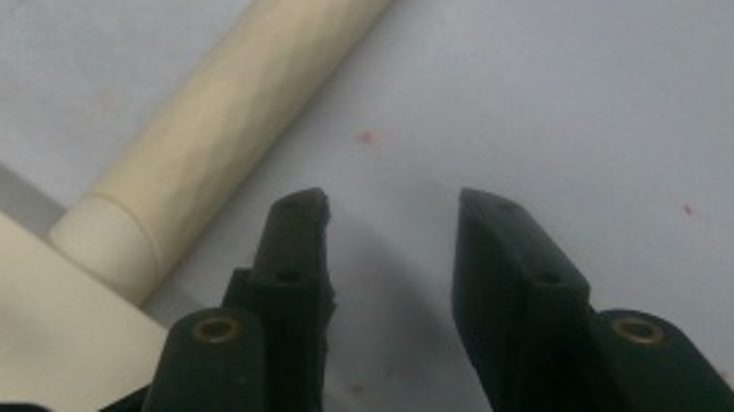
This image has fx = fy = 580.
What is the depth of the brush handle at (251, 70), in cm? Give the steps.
Real size ≈ 2.1 cm
Edge pixels: (221, 44), (298, 111)
Size in pixels = √((298 − 221)² + (111 − 44)²) = 102 px
Depth = focal length × real size / size in pixels = 580 × 2.1 / 102 = 11.9 cm
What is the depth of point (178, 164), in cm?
11.1
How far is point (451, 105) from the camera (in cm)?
13.4
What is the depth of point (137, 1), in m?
0.136
